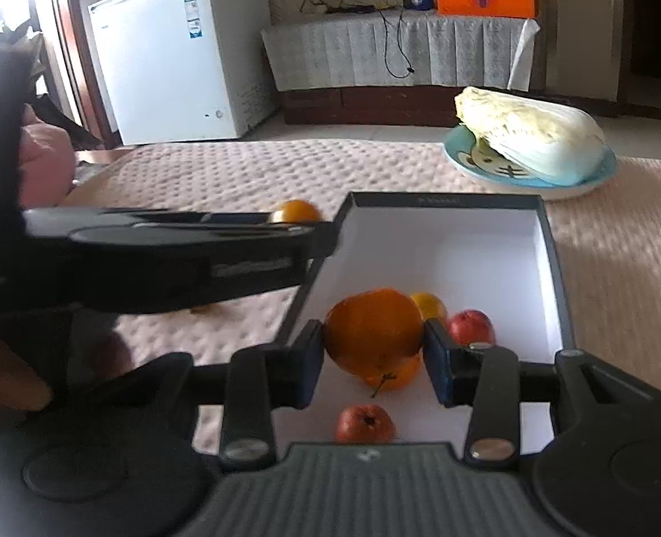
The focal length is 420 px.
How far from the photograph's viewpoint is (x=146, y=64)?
175.1 cm

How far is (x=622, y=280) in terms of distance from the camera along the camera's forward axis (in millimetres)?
282

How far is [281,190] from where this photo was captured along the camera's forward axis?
19.11 inches

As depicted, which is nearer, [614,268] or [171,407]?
[171,407]

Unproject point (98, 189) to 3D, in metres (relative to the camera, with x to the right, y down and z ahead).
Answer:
(-0.367, -0.113, 0.579)

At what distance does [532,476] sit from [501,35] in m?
1.706

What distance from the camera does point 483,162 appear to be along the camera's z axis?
457mm

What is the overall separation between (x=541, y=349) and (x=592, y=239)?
14.5cm

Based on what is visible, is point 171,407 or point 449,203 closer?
point 171,407

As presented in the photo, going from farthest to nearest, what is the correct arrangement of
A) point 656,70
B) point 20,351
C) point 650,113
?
point 656,70 > point 650,113 > point 20,351

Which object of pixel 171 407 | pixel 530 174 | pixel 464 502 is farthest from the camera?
pixel 530 174

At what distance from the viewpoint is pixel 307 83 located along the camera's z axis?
1.815 m

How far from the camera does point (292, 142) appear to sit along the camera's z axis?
59.5 cm

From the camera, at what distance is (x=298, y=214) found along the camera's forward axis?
0.714 ft

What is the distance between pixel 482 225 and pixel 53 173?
0.579 metres

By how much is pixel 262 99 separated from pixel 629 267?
198.9cm

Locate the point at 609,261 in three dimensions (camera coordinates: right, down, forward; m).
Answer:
(0.236, 0.000, 0.301)

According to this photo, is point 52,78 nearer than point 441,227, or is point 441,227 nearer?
point 441,227

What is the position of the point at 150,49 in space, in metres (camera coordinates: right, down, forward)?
(-0.896, -1.020, 1.689)

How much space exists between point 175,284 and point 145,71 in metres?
2.118

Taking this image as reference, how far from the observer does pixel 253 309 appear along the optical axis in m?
0.333

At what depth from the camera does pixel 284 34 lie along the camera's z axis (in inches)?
66.13

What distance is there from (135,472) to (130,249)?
66mm
